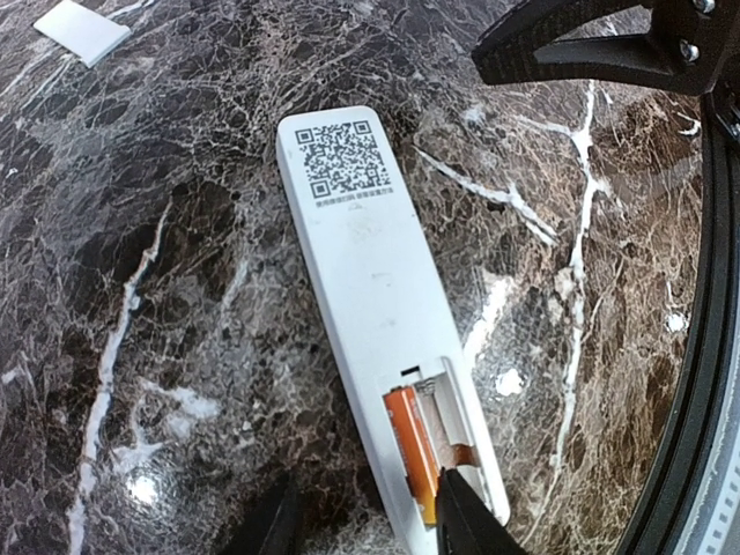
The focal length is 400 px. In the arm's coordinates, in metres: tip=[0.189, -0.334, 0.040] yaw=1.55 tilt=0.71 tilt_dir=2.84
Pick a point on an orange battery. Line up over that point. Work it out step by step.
Orange battery: at (401, 405)
Where the gripper would land: (348, 467)
Error right in the picture ≈ 0.012 m
Error up in the picture ≈ 0.022 m
Picture right, in the arm's axes = (cos(yaw), sin(yaw)) = (cos(1.55), sin(1.55)) = (0.021, 1.000)
Picture up, in the arm's axes = (-sin(yaw), cos(yaw)) = (-1.000, 0.021)
Move = error right × picture right + error up × picture up = 0.012 × (0.021, 1.000) + 0.022 × (-1.000, 0.021) = (-0.022, 0.012) m
Target = tip + move = (0.189, -0.334) + (-0.022, 0.012) = (0.167, -0.322) m
Length of the move = √((-0.022)² + 0.012²) = 0.025 m
Lined up to begin with (within 0.02 m)? 0.025 ≥ 0.02, so no
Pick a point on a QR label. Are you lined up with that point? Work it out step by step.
QR label: at (342, 161)
Where the gripper would land: (348, 467)
Error right in the picture ≈ -0.006 m
Error up in the picture ≈ 0.096 m
Picture right, in the arm's axes = (cos(yaw), sin(yaw)) = (cos(1.55), sin(1.55)) = (0.021, 1.000)
Picture up, in the arm's axes = (-sin(yaw), cos(yaw)) = (-1.000, 0.021)
Move = error right × picture right + error up × picture up = -0.006 × (0.021, 1.000) + 0.096 × (-1.000, 0.021) = (-0.096, -0.004) m
Target = tip + move = (0.189, -0.334) + (-0.096, -0.004) = (0.093, -0.338) m
Length of the move = √((-0.096)² + (-0.004)²) = 0.096 m
Lined up (within 0.02 m)? 0.096 ≥ 0.02, so no
